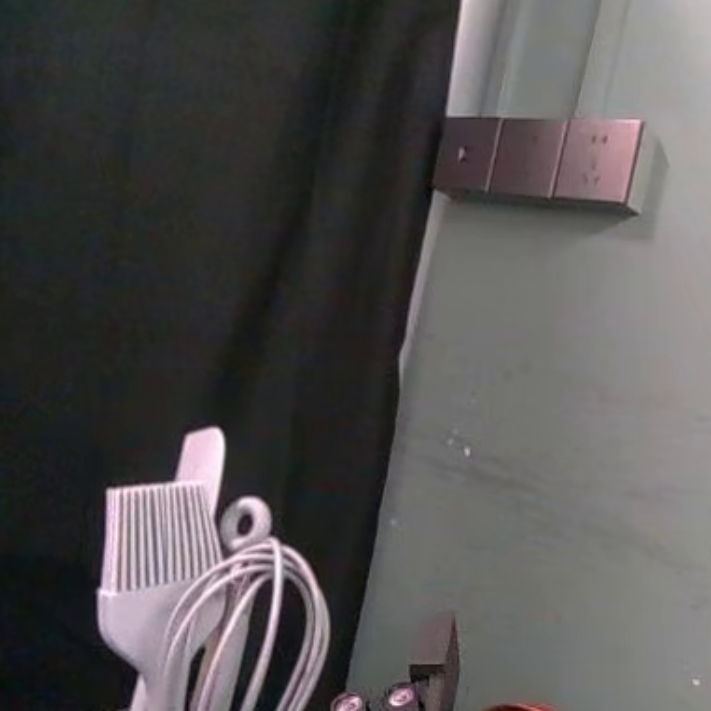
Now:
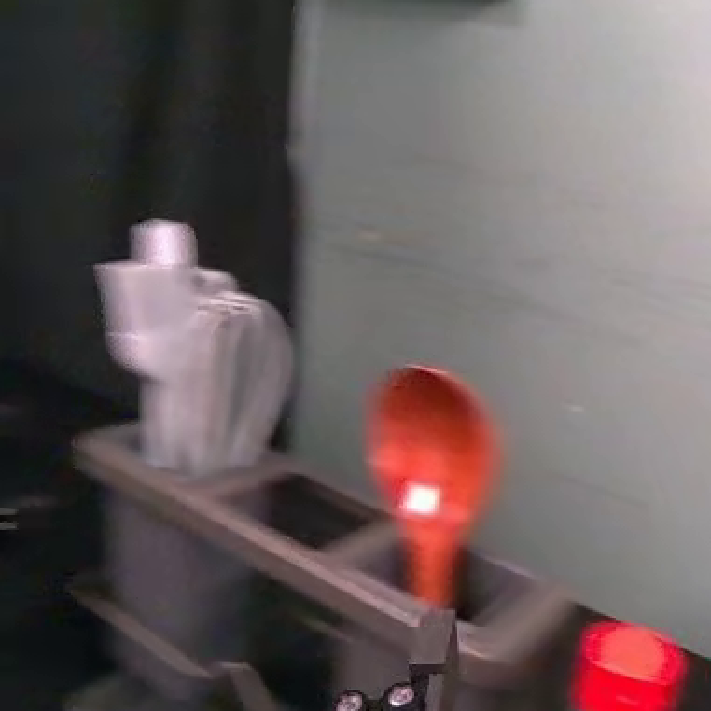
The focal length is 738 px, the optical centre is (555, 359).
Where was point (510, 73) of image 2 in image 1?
[635, 287]
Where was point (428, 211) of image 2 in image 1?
[533, 429]
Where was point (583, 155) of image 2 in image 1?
out of view
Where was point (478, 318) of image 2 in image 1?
[580, 555]
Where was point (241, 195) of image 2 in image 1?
[337, 398]
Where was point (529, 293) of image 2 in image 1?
[642, 532]
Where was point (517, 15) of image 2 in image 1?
[648, 229]
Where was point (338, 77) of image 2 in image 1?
[453, 285]
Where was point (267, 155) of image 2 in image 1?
[370, 359]
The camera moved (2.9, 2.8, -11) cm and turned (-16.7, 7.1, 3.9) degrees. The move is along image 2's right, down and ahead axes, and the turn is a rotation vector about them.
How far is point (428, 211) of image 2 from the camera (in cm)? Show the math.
Same point in image 1: (533, 429)
Lens distortion: small
Without the rotation = (533, 429) rotated by (16.7, -7.1, -3.9) degrees = (437, 216)
Shift in x = 437 - 428 = 9 px, too small to triangulate
Depth ≈ 89.1 cm
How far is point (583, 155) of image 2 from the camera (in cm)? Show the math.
Same point in image 1: out of view, so can't triangulate
Depth ≈ 79.8 cm
